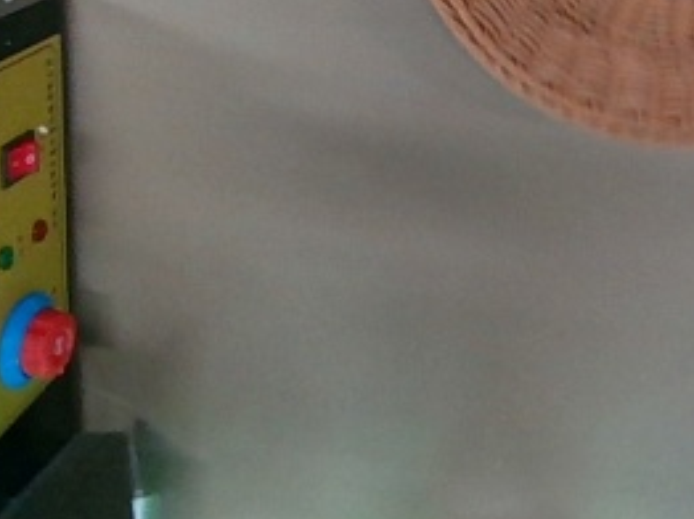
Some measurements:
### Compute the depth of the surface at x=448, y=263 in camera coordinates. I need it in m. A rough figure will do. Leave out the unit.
0.65

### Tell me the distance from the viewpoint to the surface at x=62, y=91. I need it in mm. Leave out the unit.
657

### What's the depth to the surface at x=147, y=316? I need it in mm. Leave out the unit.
737

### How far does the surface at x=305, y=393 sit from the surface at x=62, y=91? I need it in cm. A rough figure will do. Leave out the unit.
25

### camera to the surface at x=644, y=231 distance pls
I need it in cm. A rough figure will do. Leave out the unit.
61

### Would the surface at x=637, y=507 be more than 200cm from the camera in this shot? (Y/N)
N

